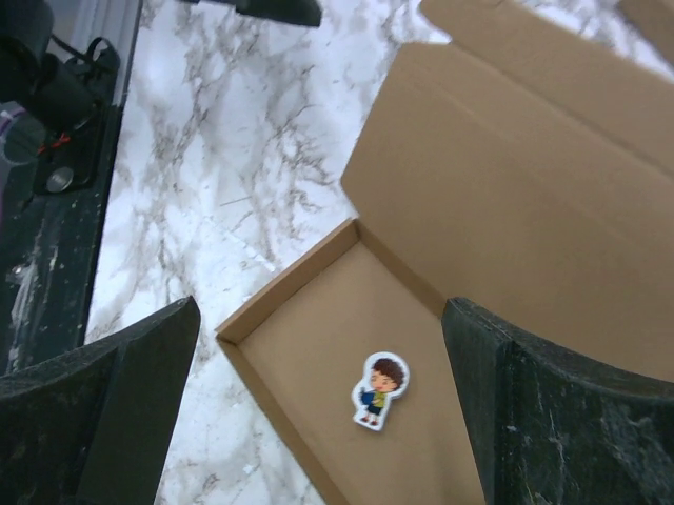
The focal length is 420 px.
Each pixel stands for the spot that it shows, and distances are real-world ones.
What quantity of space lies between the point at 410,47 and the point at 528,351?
0.704ft

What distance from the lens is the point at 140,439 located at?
0.341ft

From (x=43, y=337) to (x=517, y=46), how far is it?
16.83 inches

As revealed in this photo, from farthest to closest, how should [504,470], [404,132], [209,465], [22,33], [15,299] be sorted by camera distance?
[15,299]
[22,33]
[209,465]
[404,132]
[504,470]

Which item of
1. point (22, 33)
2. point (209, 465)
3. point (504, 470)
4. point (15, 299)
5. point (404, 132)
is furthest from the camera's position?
point (15, 299)

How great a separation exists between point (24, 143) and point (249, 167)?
292 millimetres

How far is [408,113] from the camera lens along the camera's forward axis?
0.26m

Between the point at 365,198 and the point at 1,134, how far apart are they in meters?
0.47

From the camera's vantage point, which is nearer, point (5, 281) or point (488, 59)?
point (488, 59)

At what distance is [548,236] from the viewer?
21.3 cm

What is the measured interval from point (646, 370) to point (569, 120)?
4.87 inches

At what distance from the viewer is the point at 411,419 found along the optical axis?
0.28 m

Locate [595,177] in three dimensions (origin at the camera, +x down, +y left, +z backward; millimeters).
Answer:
(-36, -119, -190)

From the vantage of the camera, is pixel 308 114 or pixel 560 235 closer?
pixel 560 235

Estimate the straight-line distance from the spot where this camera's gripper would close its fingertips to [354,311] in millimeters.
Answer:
169

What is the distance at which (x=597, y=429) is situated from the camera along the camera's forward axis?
6.4 cm

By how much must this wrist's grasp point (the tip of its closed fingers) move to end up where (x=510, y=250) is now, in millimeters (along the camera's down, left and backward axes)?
(-20, -103, -82)

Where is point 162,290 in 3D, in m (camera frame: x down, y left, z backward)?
(0.032, 0.153, -0.359)

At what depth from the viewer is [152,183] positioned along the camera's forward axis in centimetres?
41.0

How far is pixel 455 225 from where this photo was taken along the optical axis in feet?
0.83

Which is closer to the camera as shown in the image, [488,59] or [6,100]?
[488,59]

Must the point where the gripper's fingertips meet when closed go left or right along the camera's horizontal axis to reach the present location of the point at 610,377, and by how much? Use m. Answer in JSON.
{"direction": "right", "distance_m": 0.057}

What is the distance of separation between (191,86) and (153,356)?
41.8 cm

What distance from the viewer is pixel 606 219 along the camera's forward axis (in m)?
0.19

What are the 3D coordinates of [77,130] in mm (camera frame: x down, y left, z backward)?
(-134, 284, -446)

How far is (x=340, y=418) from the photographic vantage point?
11.31 inches

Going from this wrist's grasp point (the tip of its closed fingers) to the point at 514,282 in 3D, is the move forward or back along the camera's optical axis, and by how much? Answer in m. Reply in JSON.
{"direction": "forward", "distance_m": 0.086}
